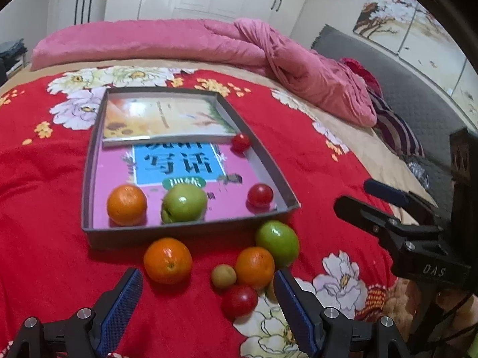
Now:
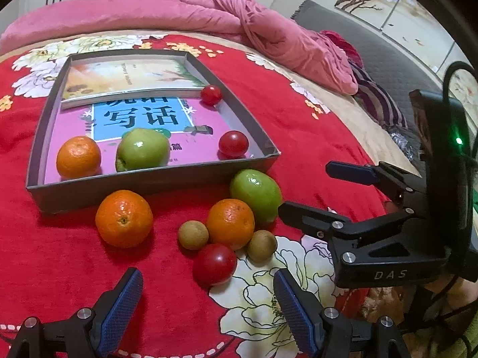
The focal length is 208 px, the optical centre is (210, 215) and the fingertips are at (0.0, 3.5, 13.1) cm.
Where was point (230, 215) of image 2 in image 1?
[254, 261]
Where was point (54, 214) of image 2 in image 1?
[101, 250]
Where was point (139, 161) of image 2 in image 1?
[183, 215]
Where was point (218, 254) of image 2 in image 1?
[243, 293]
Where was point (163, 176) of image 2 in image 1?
[201, 227]
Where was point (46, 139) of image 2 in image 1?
[92, 178]
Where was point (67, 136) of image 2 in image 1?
[113, 179]
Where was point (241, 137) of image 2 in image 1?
[266, 189]
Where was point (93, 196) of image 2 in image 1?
[141, 239]
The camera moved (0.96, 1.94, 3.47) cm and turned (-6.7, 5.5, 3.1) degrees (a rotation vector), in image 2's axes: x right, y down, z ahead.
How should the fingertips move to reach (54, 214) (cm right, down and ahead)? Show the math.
Match in image 1: (101, 250)
Lens distortion: too large to triangulate
Estimated depth: about 12.9 cm
Right of the camera: about -12.2 cm
Down from the camera: about -0.1 cm
From the fingertips = (right, down, depth) - fingertips = (-12.2, -0.1, 12.9) - (0.0, 3.5, 13.1) = (-12.2, -3.6, -0.2) cm
Would the fingertips close on that exact spot? no
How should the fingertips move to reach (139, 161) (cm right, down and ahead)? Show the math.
Match in image 1: (183, 215)
Lens distortion: too large to triangulate
Estimated depth: about 13.7 cm
Right of the camera: about -5.0 cm
Down from the camera: about -3.9 cm
From the fingertips = (right, down, depth) - fingertips = (-5.0, -3.9, 13.7) - (0.0, 3.5, 13.1) = (-5.0, -7.4, 0.6) cm
Would the fingertips close on that exact spot? no
